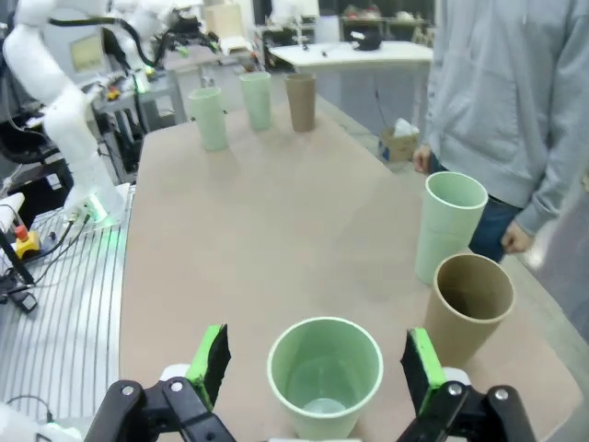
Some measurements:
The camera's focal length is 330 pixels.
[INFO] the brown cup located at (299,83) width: 73 mm
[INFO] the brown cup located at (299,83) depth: 837 mm
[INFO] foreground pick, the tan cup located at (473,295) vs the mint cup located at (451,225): the tan cup
